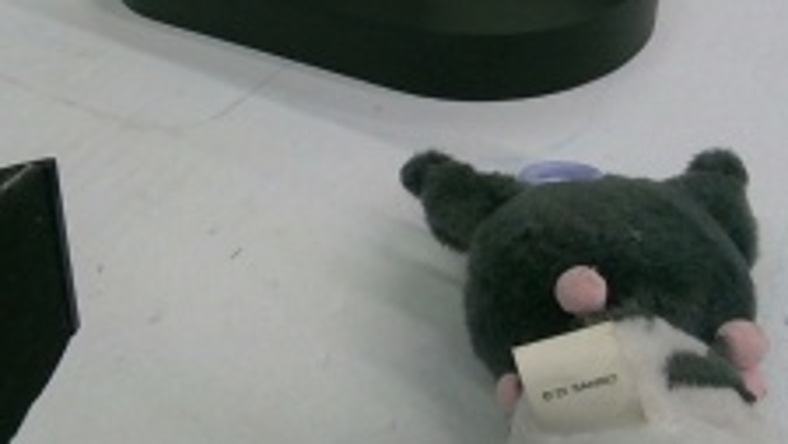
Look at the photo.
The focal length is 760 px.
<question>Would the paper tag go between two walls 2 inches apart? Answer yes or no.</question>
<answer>yes</answer>
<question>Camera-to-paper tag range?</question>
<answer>5.0 inches</answer>
